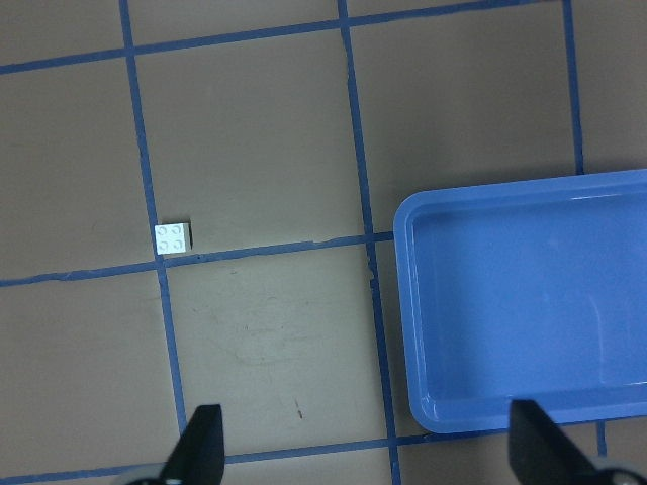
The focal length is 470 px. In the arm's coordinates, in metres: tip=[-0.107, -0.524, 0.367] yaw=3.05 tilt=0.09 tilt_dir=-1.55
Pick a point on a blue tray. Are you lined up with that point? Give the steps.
Blue tray: pixel (522, 275)
Going straight down, the gripper lands at: (343, 287)
Error right in the picture ≈ 0.202 m
Error up in the picture ≈ 0.012 m
Picture right, in the arm's axes = (cos(yaw), sin(yaw)) = (cos(3.05), sin(3.05)) = (-0.996, 0.091)
Picture up, in the arm's axes = (-sin(yaw), cos(yaw)) = (-0.091, -0.996)
Move = error right · picture right + error up · picture up = 0.202 · (-0.996, 0.091) + 0.012 · (-0.091, -0.996) = (-0.202, 0.006) m
Target = tip + move = (-0.107, -0.524) + (-0.202, 0.006) = (-0.309, -0.518) m
Length of the move = √((-0.202)² + 0.006²) = 0.202 m
Lined up (within 0.02 m)? 0.202 ≥ 0.02, so no
